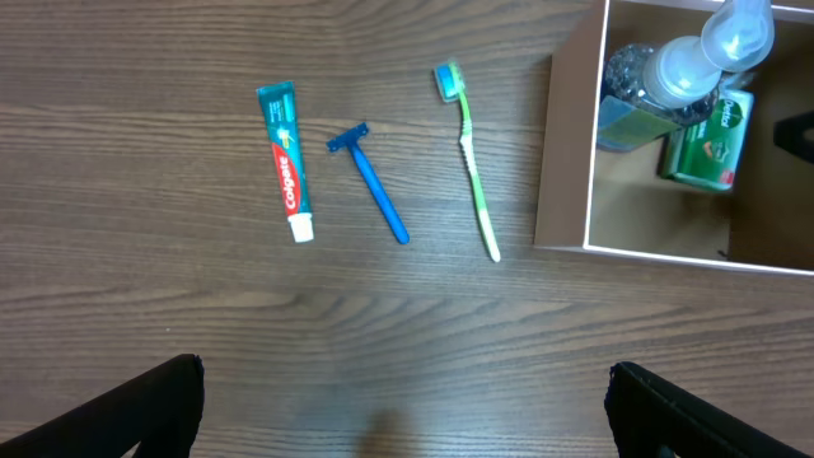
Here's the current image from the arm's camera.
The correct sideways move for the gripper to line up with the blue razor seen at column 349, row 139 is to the left.
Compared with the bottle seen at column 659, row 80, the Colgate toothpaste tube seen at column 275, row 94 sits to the left in the photo.
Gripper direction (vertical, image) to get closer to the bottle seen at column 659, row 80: up.
